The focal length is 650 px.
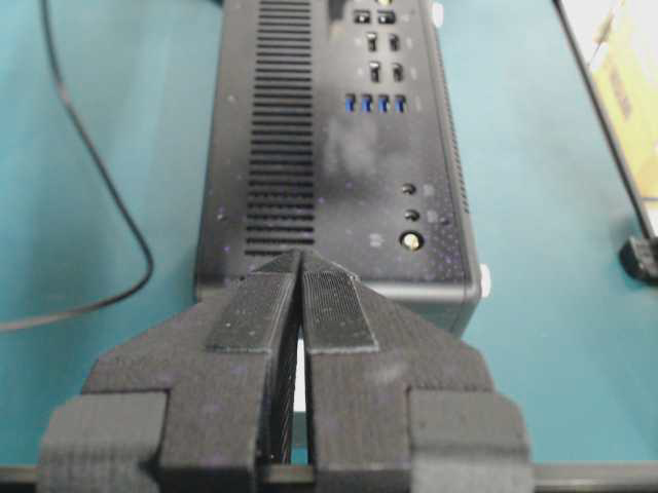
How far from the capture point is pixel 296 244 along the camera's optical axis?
27.5cm

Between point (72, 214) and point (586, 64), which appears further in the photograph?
point (586, 64)

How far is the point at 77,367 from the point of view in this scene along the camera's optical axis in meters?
0.432

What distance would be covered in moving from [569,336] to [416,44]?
248 mm

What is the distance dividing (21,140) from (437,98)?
37.5 centimetres

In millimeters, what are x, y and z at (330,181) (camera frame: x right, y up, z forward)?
(6, 28, 296)

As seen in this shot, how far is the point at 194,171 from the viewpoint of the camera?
1.763 ft

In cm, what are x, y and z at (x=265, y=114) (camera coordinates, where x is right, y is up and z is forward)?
(-2.5, 6.3, 32.0)

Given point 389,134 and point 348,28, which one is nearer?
point 389,134

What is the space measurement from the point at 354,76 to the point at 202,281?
14.1cm

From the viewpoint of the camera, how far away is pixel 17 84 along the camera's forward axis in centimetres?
58.3

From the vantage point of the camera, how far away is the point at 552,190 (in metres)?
0.555

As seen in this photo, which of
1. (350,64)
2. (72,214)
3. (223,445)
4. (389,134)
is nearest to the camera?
(223,445)

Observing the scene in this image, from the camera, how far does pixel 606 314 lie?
0.486m

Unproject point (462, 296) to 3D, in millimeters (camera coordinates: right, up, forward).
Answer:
(60, -22, 271)

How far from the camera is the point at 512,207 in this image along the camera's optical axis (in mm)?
541

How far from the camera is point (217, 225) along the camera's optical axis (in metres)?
0.278

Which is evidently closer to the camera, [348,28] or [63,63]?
[348,28]

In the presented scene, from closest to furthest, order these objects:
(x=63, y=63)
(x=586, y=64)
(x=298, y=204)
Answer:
(x=298, y=204) → (x=63, y=63) → (x=586, y=64)

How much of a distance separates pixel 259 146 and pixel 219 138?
0.019 m

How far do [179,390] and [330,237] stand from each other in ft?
0.646

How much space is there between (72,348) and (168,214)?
0.416ft

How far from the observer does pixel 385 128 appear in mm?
317
